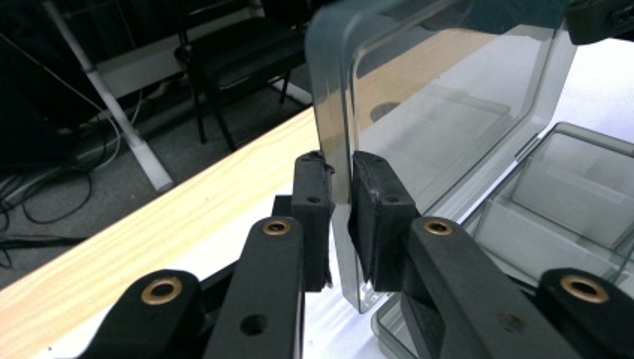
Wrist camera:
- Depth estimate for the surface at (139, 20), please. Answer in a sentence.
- From the lens, the surface at (139, 20) is about 134.8 cm away.
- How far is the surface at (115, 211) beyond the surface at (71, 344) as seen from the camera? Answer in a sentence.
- The camera's distance to the surface at (115, 211) is greater than its distance to the surface at (71, 344) by 101.6 cm.
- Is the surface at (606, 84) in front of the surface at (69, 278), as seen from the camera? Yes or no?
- no
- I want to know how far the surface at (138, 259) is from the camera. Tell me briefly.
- The camera depth at the surface at (138, 259) is 26.4 cm.
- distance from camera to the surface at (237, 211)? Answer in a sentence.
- The surface at (237, 211) lies at roughly 28.9 cm from the camera.
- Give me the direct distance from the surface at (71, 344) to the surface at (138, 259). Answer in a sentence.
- The segment joining the surface at (71, 344) and the surface at (138, 259) has a length of 7.5 cm.
